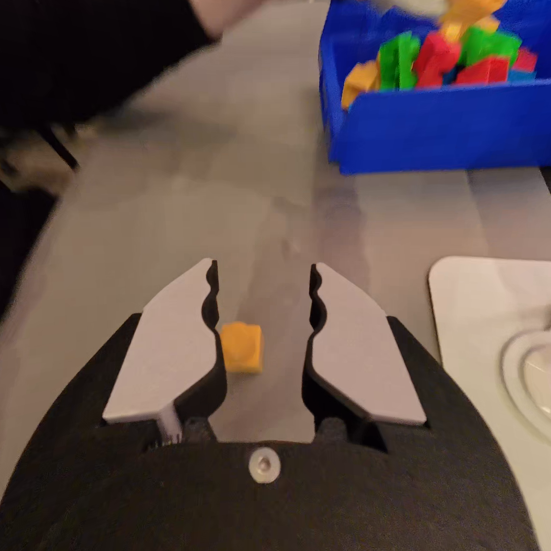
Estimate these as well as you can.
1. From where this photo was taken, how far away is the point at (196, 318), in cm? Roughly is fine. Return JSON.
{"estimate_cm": 9}
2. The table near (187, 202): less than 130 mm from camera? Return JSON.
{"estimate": false}
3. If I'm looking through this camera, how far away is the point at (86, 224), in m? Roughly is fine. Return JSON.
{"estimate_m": 0.31}
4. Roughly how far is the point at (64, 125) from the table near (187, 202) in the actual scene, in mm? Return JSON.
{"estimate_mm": 214}
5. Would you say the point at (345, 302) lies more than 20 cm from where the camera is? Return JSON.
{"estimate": false}
